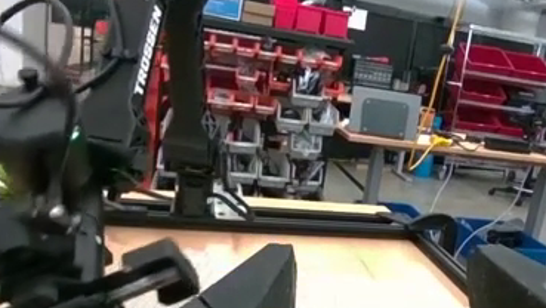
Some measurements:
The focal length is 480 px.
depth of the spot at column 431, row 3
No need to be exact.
approximately 5.1m
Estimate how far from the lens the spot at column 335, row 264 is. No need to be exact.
approximately 0.7m
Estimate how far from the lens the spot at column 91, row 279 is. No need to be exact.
approximately 0.3m
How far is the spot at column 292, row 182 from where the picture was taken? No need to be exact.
approximately 2.5m
